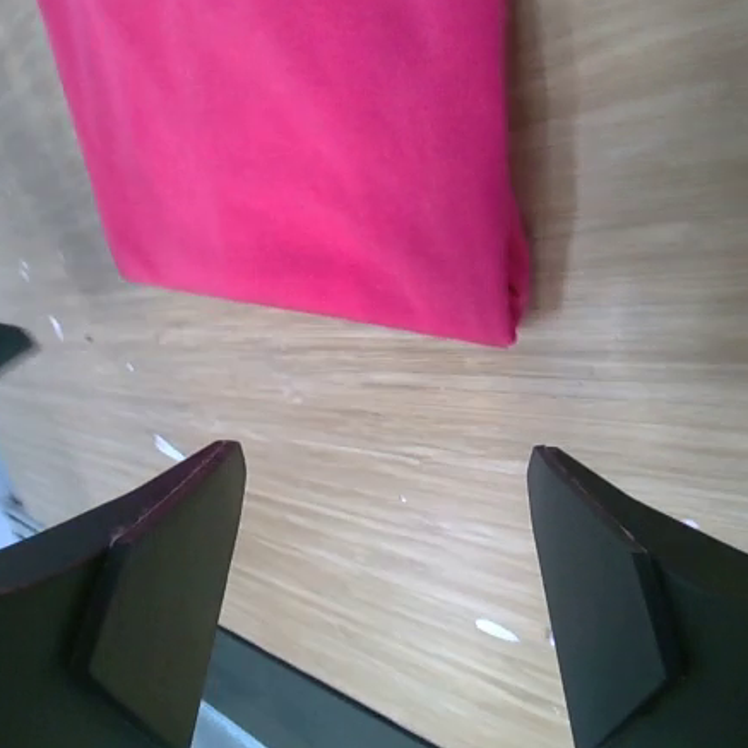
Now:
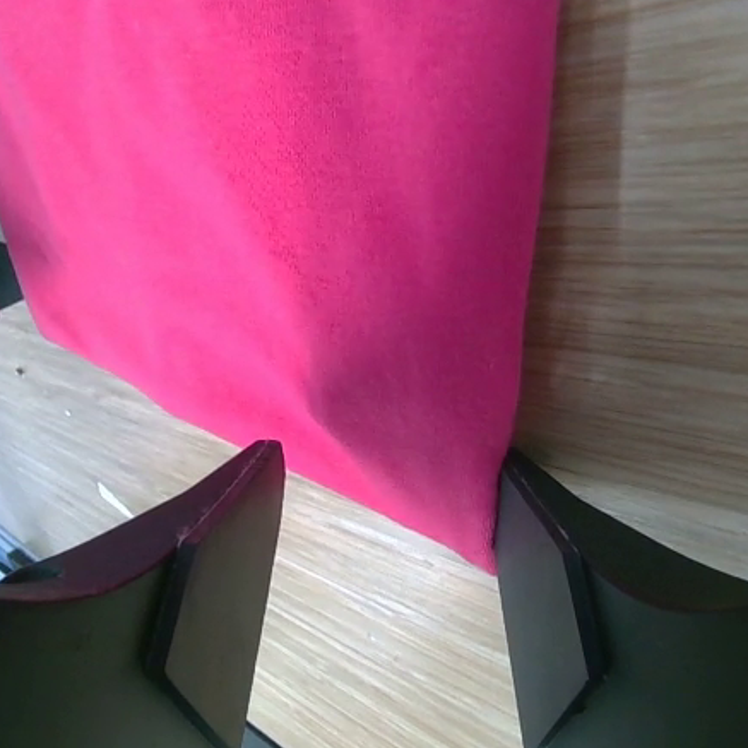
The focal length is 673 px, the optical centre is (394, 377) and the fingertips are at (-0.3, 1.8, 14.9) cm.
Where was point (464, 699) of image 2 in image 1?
[488, 532]
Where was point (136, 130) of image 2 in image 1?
[207, 32]
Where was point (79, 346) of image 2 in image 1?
[152, 275]
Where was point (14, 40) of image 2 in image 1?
out of view
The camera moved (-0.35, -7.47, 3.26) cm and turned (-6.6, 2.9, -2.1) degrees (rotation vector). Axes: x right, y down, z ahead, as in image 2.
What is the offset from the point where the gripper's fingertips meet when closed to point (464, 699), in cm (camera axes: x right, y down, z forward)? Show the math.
Match in image 1: (488, 532)
Lens distortion: small
Without the rotation = (488, 532) rotated by (6.6, -2.9, 2.1) degrees = (448, 454)
Disparity in y = 454 - 699 = -245 px
Pixels from centre = 454 - 377 = 77 px
Depth = (focal length * move down - pixels from centre * move ahead) / disparity = (673 * (-7.47) - 77 * 3.26) / (-245) = (-5027.31 - 251.02) / (-245) = -5278.33 / (-245) = 21.5 cm
Right of the camera = (x - centre x) * depth / focal length = (464 - 394) * 21.5 / 673 = 2.2 cm
Down from the camera = (y - centre y) * depth / focal length = (699 - 377) * 21.5 / 673 = 10.3 cm
From the fingertips = (right, down, depth) - fingertips = (2.2, 10.3, 21.5) - (-0.3, 1.8, 14.9) = (2.5, 8.5, 6.6) cm
Between the fingers? no
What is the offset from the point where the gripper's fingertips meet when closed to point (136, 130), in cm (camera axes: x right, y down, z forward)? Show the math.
Match in image 1: (207, 32)
Lens distortion: small
Without the rotation = (207, 32) rotated by (6.6, -2.9, 2.1) degrees = (170, -87)
Disparity in y = -87 - 130 = -217 px
Pixels from centre = -87 - 377 = -464 px
Depth = (focal length * move down - pixels from centre * move ahead) / disparity = (673 * (-7.47) - (-464) * 3.26) / (-217) = (-5027.31 - (-1512.64)) / (-217) = -3514.67 / (-217) = 16.2 cm
Right of the camera = (x - centre x) * depth / focal length = (136 - 394) * 16.2 / 673 = -6.2 cm
Down from the camera = (y - centre y) * depth / focal length = (130 - 377) * 16.2 / 673 = -5.9 cm
From the fingertips = (right, down, depth) - fingertips = (-6.2, -5.9, 16.2) - (-0.3, 1.8, 14.9) = (-5.9, -7.7, 1.3) cm
Between the fingers? no
